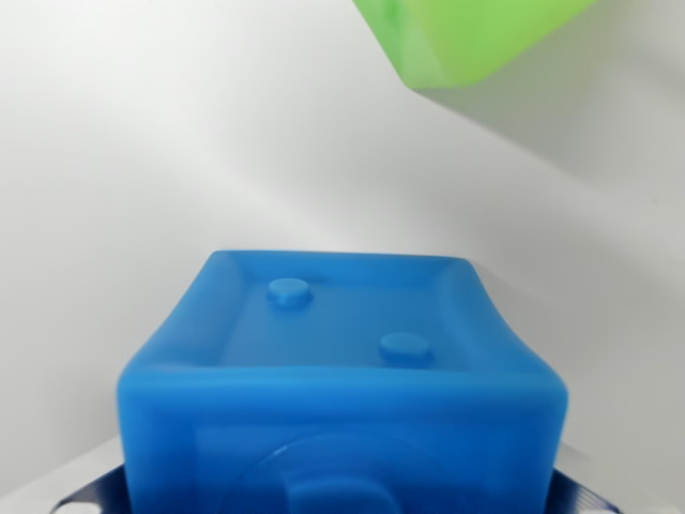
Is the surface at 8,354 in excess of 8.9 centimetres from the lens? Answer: yes
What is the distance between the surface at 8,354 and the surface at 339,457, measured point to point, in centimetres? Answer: 8.9 centimetres
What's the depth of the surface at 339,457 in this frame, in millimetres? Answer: 71 millimetres
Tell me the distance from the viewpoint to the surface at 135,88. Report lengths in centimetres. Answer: 10.4 centimetres
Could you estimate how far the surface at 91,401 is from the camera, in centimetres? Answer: 12.3 centimetres
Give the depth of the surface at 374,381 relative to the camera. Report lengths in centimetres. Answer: 6.9 centimetres
